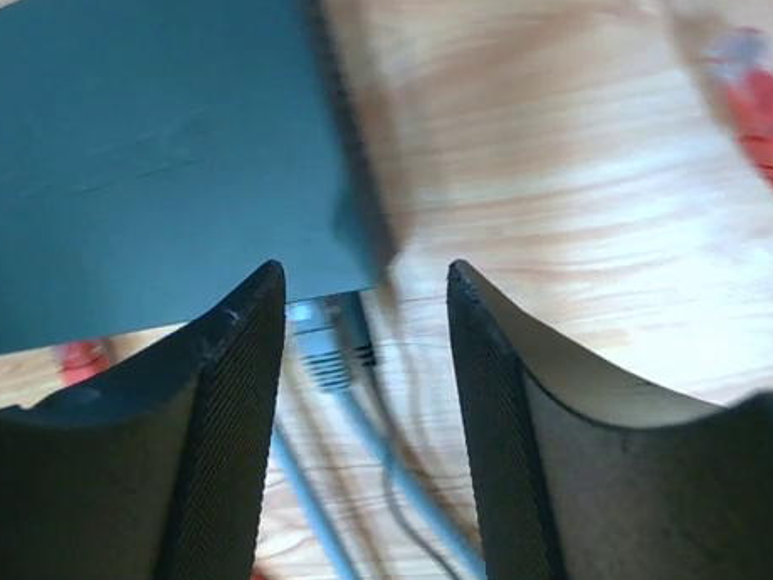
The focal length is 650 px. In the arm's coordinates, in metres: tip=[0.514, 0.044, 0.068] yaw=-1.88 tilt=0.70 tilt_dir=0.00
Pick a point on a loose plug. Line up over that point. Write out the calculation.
Loose plug: at (765, 123)
Where the gripper would land: (394, 248)
Error right in the picture ≈ 0.084 m
Error up in the picture ≈ 0.036 m
Picture right, in the arm's axes = (cos(yaw), sin(yaw)) = (cos(-1.88), sin(-1.88)) = (-0.304, -0.953)
Picture up, in the arm's axes = (-sin(yaw), cos(yaw)) = (0.953, -0.304)
Move = error right × picture right + error up × picture up = 0.084 × (-0.304, -0.953) + 0.036 × (0.953, -0.304) = (0.009, -0.091) m
Goal = tip + move = (0.514, 0.044) + (0.009, -0.091) = (0.523, -0.047) m
Length of the move = √(0.009² + (-0.091)²) = 0.091 m
Already lined up (within 0.02 m)? 0.091 ≥ 0.02, so no
